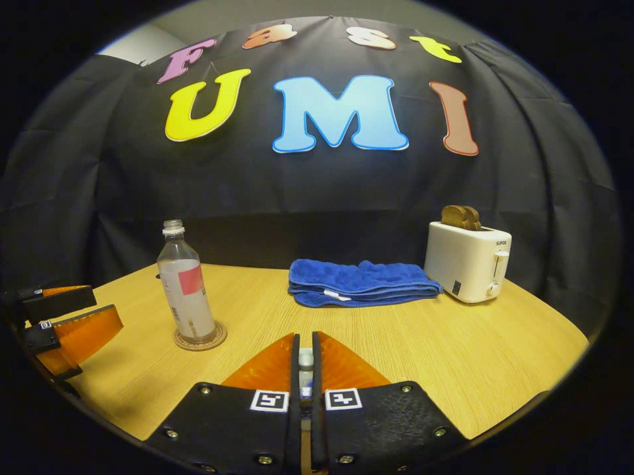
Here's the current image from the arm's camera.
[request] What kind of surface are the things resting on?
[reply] A light wood-look tabletop
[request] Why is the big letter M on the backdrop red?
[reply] The big letter M is actually light blue, not red.
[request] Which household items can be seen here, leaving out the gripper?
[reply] Bottle, coaster, folded towel, toaster with bread
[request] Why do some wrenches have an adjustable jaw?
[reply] An adjustable jaw lets one wrench fit nuts and bolts of different sizes.
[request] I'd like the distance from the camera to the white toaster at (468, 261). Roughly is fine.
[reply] About 14 in from the camera.
